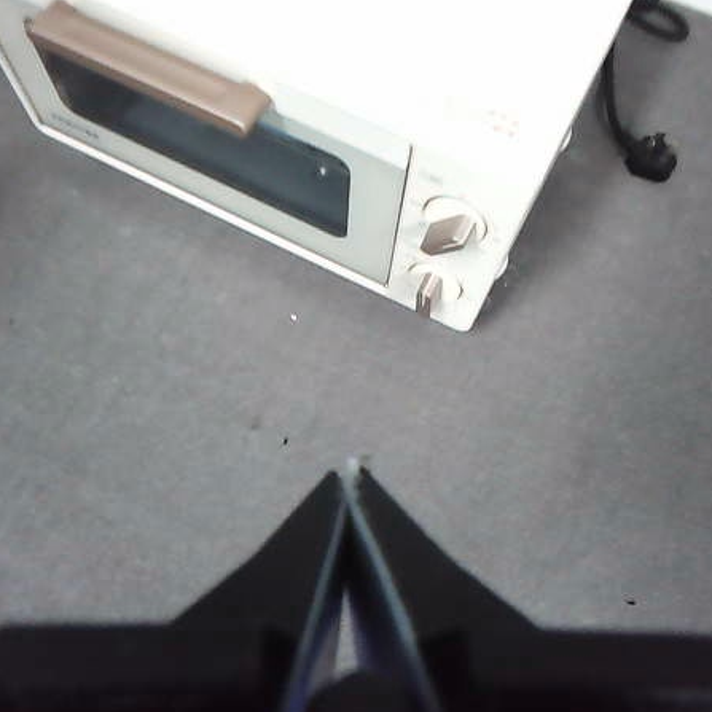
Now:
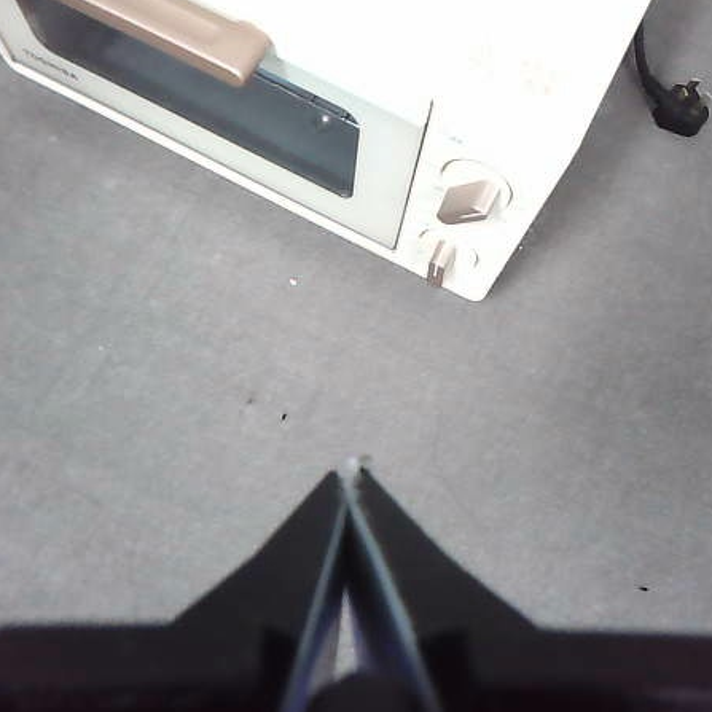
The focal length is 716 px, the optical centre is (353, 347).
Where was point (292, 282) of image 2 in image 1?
[293, 318]
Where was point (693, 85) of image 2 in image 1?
[661, 135]
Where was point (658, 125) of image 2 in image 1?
[631, 172]
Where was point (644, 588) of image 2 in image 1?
[631, 602]
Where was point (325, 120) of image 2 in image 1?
[323, 172]
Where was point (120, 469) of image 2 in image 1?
[131, 491]
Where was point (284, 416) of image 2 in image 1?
[285, 441]
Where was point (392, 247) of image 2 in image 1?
[384, 282]
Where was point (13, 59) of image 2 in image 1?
[41, 122]
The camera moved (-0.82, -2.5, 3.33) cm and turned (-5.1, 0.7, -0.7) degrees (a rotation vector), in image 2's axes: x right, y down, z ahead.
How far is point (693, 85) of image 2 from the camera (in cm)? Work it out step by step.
In image 1: (661, 135)
Lens distortion: small
Without the rotation = (661, 135) rotated by (5.1, -0.7, 0.7) degrees = (663, 69)
Parallax in x = 663 - 693 = -30 px
Pixels from centre = 663 - 353 = 310 px
Depth = (focal length × move right - pixels from centre × move ahead) / parallax = (716 × (-0.82) - 310 × 3.33) / (-30) = (-587.12 - 1032.3) / (-30) = -1619.42 / (-30) = 54.0 cm
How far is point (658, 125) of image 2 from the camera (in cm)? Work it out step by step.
In image 1: (631, 172)
Lens distortion: small
Without the rotation = (631, 172) rotated by (5.1, -0.7, 0.7) degrees = (631, 107)
Parallax in x = 631 - 658 = -27 px
Pixels from centre = 631 - 353 = 278 px
Depth = (focal length × move right - pixels from centre × move ahead) / parallax = (716 × (-0.82) - 278 × 3.33) / (-27) = (-587.12 - 925.74) / (-27) = -1512.86 / (-27) = 56.0 cm
